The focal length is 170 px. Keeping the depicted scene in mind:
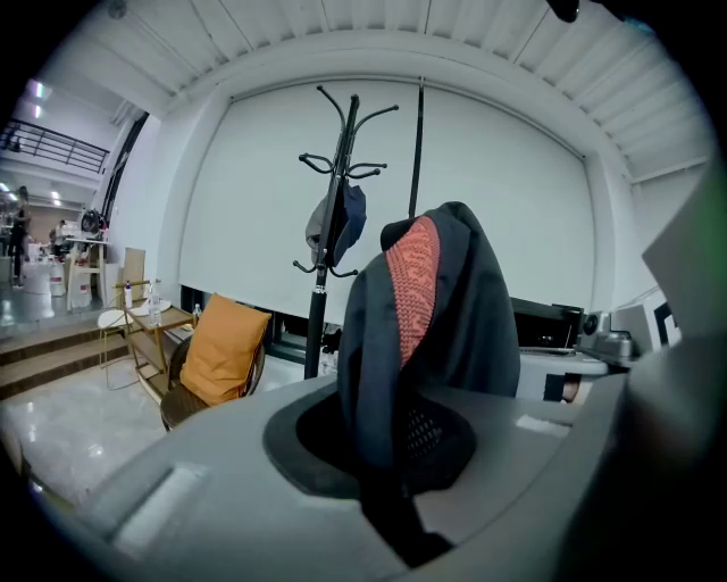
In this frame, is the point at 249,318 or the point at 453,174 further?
the point at 453,174

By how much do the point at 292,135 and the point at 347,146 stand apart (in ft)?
2.669

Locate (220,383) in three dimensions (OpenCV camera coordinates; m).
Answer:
(-0.642, 0.425, 0.577)

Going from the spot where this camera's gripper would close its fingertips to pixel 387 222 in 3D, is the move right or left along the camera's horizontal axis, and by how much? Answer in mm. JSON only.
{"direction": "right", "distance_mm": 119}

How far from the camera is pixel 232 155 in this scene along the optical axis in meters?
0.925

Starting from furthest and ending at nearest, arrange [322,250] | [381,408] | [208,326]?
[208,326] > [322,250] > [381,408]

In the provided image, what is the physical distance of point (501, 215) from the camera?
2.712 ft

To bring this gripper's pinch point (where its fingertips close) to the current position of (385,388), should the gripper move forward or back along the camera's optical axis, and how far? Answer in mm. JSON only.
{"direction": "back", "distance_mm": 32}

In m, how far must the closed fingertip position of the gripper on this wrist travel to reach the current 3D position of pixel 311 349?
0.503

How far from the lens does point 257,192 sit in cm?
92.6

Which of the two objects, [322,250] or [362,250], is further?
[362,250]

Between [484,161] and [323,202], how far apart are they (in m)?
1.074

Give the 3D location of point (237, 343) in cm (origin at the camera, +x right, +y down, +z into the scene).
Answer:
(-57.2, 24.9, 65.5)

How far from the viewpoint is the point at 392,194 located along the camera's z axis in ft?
2.854

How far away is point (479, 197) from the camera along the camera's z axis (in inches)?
32.72

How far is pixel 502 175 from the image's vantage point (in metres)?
0.804

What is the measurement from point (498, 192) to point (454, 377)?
124.0 cm

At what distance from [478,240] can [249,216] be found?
1245 millimetres

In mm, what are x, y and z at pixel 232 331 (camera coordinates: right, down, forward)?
(-615, 198, 673)

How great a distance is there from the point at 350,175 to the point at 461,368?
1.952 feet

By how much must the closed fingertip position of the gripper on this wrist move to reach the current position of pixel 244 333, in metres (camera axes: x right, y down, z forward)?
(-0.555, 0.151, 0.570)

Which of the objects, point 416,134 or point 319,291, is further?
point 416,134

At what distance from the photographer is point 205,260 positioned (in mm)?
980

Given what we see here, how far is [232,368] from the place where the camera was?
2.048ft

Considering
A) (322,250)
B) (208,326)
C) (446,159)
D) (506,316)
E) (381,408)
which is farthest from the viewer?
(446,159)

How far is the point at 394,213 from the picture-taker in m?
0.876

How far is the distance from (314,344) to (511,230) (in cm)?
123.4
